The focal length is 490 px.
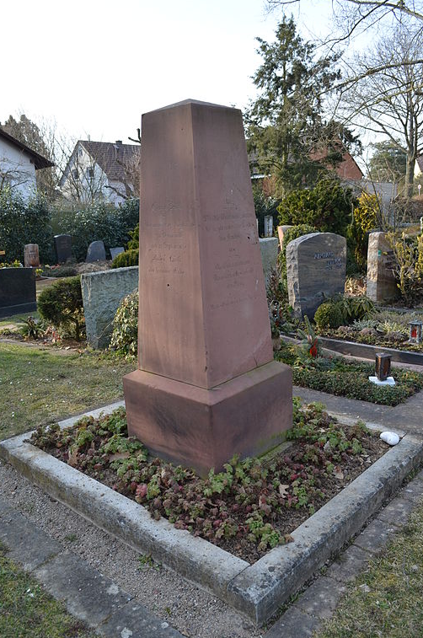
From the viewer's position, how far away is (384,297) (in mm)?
9574

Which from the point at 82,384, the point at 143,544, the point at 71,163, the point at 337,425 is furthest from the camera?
the point at 71,163

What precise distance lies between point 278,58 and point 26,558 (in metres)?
28.4

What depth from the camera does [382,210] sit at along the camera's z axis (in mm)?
11974

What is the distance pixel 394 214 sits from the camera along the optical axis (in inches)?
470

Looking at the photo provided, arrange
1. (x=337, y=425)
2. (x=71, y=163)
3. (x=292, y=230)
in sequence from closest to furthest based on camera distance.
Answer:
(x=337, y=425) < (x=292, y=230) < (x=71, y=163)

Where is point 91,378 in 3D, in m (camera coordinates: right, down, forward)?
(-1.50, 0.75, 6.08)

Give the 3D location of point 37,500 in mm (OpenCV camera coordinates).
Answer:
(-1209, 1259, 3391)

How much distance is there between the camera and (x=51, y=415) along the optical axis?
4.86 m

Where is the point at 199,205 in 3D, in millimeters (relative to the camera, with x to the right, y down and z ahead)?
(-76, -704, 3014)

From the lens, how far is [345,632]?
2157 millimetres

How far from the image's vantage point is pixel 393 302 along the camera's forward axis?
31.4 ft

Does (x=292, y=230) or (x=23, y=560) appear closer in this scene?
(x=23, y=560)

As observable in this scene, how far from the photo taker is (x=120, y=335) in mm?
7189

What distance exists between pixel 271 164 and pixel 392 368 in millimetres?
22435

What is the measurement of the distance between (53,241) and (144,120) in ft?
59.8

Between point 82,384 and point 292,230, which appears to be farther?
point 292,230

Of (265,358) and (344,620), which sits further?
(265,358)

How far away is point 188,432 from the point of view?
3.22 metres

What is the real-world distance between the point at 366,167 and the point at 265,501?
12.3 meters

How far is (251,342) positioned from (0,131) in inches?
1087

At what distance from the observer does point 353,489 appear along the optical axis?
308cm

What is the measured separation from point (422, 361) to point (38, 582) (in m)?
5.10
